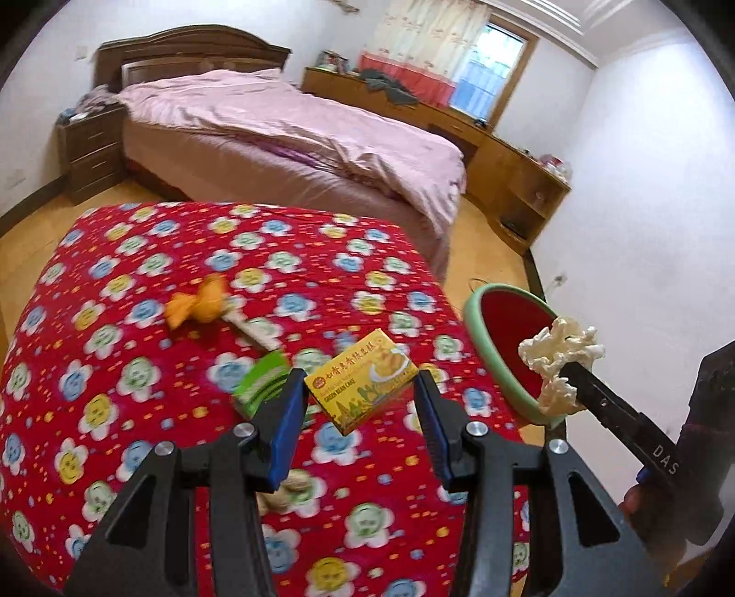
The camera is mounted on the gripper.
range to the spot at pixel [406, 96] (centimetres): 246
farther target (the red flowered bedspread located at [138, 349], the wad located at [558, 363]): red flowered bedspread
distance camera to the spot at pixel [390, 239] (centimetres): 45
the spot at pixel [320, 104] observed depth (centimetres): 168
the spot at pixel [531, 150] distance from viewpoint (centimetres): 253
the red flowered bedspread located at [138, 349] / the wad located at [558, 363] distance (centimetres): 33
